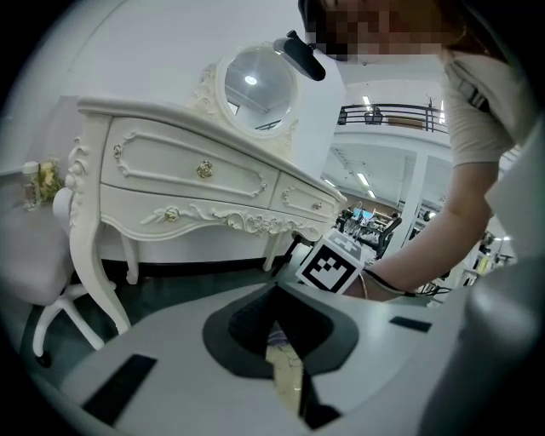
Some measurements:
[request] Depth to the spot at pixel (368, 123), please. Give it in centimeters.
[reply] 220.3 centimeters
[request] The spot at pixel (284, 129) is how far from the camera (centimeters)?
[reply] 70.7 centimeters
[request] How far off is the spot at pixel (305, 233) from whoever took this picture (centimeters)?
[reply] 52.8 centimeters
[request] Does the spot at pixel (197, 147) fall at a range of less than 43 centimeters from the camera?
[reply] yes
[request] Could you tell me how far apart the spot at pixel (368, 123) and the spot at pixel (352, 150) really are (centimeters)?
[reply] 78.4 centimeters
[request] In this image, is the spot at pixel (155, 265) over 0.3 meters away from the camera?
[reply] yes
